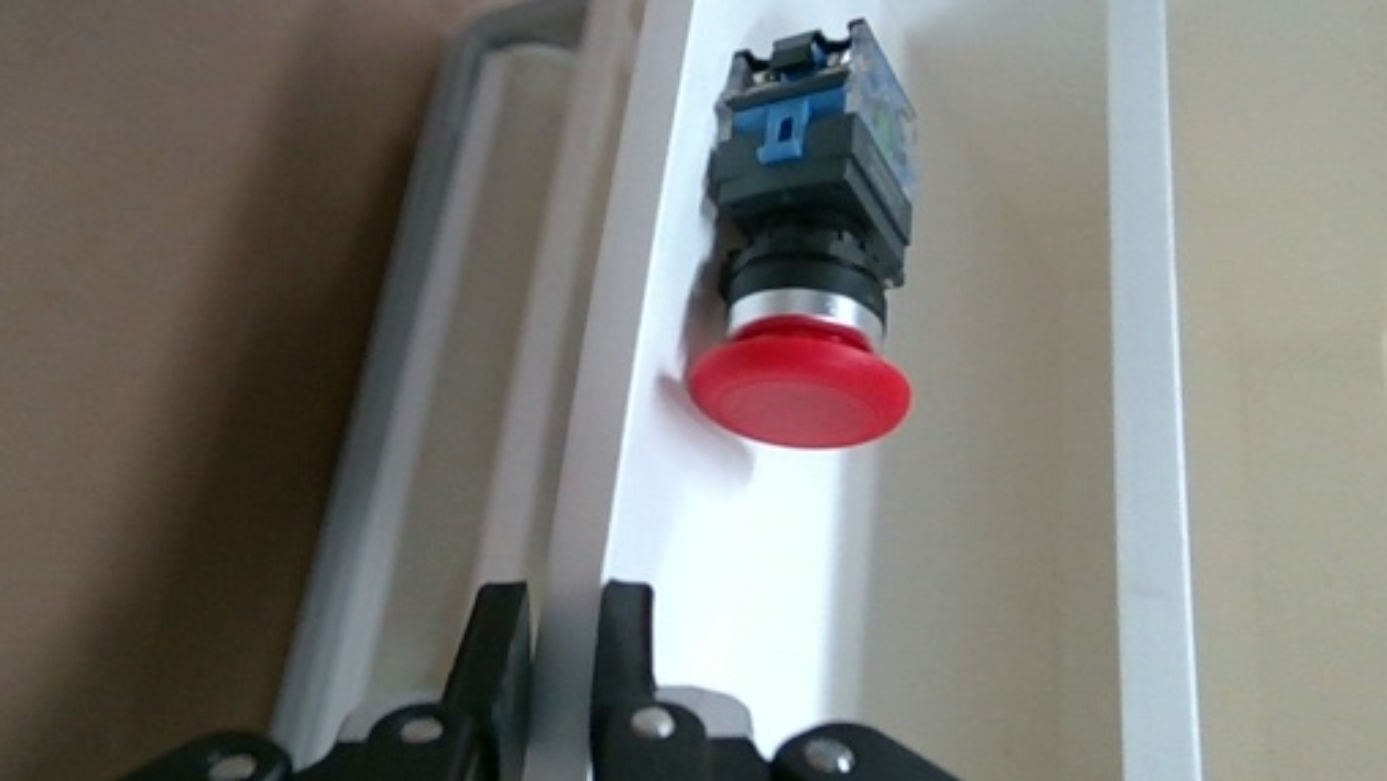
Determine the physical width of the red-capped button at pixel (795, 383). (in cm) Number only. 3.8
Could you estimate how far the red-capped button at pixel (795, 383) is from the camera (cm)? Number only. 18.2
